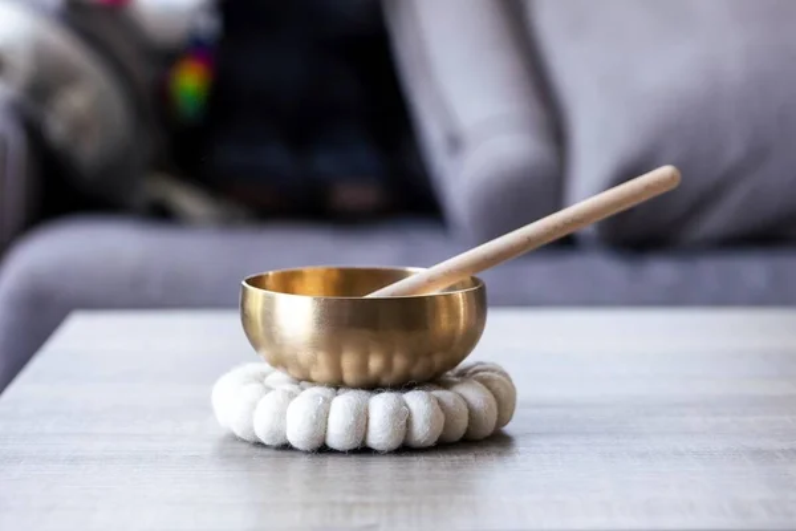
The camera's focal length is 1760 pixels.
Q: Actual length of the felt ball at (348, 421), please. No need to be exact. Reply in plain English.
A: Looks like 27 mm.
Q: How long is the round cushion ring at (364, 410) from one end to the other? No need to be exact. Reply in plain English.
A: Looks like 135 mm.
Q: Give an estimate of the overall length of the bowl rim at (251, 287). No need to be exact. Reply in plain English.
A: It's 116 mm long.
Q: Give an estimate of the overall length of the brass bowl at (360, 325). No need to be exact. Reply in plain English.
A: close to 110 mm
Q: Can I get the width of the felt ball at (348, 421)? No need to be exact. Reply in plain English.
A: Roughly 17 mm.
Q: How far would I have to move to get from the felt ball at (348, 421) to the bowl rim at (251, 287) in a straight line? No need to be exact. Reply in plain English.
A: Best guess: 86 mm.
